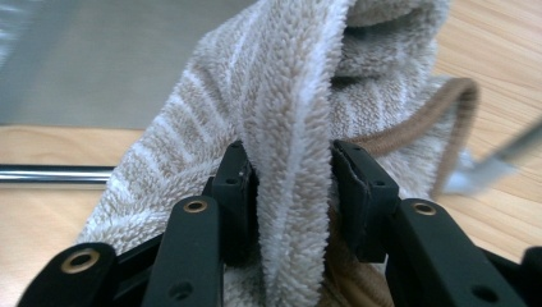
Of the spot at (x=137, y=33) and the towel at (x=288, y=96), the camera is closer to the towel at (x=288, y=96).
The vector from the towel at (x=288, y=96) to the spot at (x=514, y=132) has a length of 183 millimetres.
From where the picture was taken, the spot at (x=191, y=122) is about 110 millimetres away.
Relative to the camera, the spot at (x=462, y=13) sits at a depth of 249 millimetres.
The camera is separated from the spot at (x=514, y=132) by 175 millimetres.
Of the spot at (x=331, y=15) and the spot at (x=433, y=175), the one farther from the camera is the spot at (x=433, y=175).
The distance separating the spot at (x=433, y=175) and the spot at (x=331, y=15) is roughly 82 millimetres.
